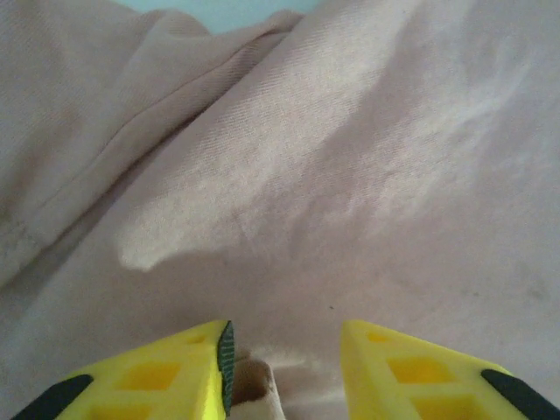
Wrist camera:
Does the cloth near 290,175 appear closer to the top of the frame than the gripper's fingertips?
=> Yes.
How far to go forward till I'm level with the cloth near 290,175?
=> Roughly 4.0 cm.
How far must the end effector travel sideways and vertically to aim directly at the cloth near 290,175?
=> Right: 0.2 cm; up: 3.2 cm.
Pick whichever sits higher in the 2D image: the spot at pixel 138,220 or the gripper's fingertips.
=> The spot at pixel 138,220.
